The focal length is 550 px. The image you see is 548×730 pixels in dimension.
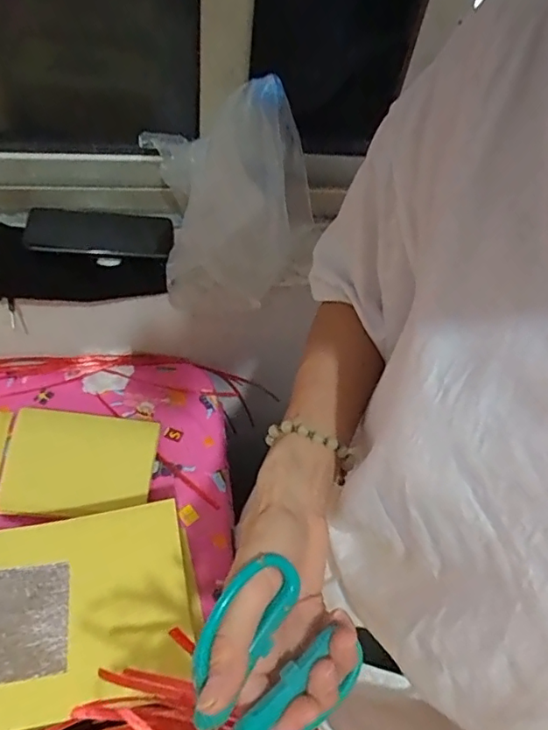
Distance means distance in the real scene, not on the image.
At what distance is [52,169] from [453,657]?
0.610 metres

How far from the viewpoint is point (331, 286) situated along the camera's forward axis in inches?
17.41

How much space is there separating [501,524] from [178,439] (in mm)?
504

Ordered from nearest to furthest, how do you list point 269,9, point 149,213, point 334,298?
1. point 334,298
2. point 269,9
3. point 149,213

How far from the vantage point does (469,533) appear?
0.250 metres

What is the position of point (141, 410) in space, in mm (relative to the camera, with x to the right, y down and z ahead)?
(-168, 58, 698)

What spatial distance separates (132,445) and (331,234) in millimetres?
357

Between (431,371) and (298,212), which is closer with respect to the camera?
(431,371)

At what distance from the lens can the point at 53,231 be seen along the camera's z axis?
2.101ft

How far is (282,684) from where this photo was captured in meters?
0.291

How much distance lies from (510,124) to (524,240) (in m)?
0.050

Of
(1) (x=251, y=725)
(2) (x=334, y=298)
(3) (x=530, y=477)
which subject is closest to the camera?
(3) (x=530, y=477)

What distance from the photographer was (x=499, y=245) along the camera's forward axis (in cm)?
22.6

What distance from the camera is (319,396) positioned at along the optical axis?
383 mm

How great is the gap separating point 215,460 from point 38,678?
296 mm

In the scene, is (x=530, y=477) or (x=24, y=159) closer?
(x=530, y=477)

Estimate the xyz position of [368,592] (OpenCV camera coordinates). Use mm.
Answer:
(62, 149, 360)

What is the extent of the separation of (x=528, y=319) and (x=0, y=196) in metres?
0.626

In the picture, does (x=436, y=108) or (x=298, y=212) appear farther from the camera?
(x=298, y=212)

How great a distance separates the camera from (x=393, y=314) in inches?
14.58

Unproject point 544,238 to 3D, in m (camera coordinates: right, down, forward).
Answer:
(0.102, -0.048, 0.208)

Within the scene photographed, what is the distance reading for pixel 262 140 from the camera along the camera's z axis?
1.700 ft

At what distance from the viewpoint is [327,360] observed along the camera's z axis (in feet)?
1.333
